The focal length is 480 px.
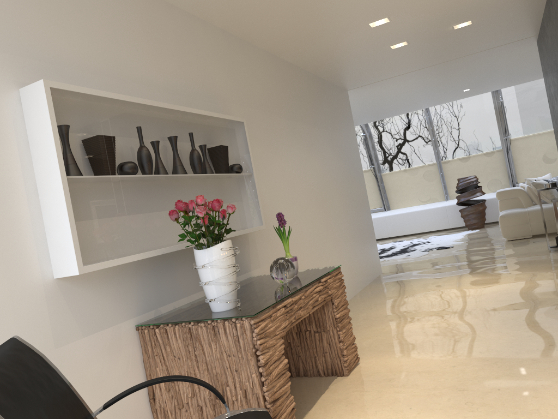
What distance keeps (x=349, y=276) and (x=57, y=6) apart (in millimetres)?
4519

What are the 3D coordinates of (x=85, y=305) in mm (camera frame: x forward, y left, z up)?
(2446, 978, -484)

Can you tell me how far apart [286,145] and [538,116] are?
8544 mm

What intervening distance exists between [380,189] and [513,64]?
5.28 metres

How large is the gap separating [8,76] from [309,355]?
2.58m

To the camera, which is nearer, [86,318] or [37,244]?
[37,244]

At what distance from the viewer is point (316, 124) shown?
19.8ft

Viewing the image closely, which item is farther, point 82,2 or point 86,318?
point 82,2

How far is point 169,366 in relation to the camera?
2636mm

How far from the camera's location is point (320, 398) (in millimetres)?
3115

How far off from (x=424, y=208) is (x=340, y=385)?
9.66 meters

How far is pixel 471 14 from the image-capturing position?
16.7 feet

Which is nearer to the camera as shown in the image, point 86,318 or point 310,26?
point 86,318

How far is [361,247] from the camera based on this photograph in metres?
6.81

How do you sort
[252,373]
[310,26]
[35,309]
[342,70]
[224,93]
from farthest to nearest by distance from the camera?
[342,70], [310,26], [224,93], [252,373], [35,309]

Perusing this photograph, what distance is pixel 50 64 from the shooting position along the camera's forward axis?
251cm

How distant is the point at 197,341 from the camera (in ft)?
8.29

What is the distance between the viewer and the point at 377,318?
485 cm

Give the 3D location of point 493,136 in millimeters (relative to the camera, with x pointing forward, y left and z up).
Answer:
(11583, -5153, 1744)

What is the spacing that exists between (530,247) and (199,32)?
19.6 feet

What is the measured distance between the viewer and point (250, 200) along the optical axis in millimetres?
3821

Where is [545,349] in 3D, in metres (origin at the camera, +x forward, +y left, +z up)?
(3.22, -1.78, -0.93)

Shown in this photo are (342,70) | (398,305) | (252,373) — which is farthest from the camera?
(342,70)
